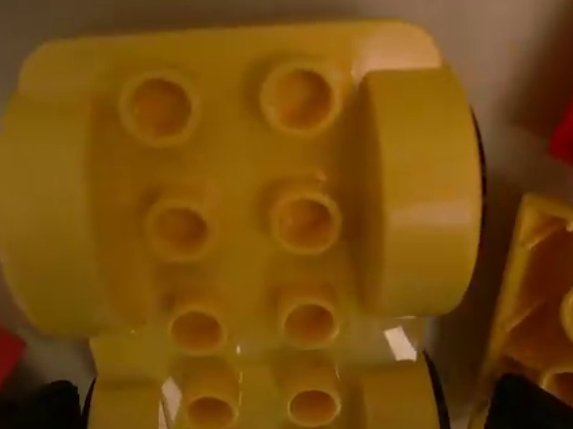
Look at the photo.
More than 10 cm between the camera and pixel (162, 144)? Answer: No.
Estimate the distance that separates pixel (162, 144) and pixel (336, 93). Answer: 2.1 cm.
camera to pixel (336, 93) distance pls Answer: 6.1 cm.
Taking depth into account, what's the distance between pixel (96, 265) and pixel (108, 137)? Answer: 1.5 cm.
